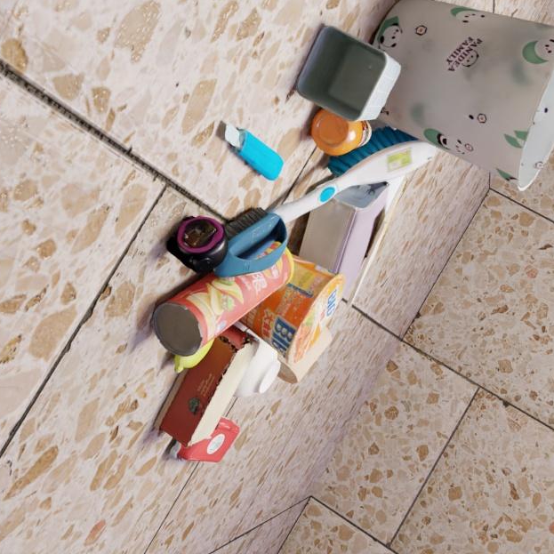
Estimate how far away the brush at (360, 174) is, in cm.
117.5
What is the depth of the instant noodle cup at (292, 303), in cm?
118.2
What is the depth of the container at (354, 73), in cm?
99.4
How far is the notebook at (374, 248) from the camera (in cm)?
137.9
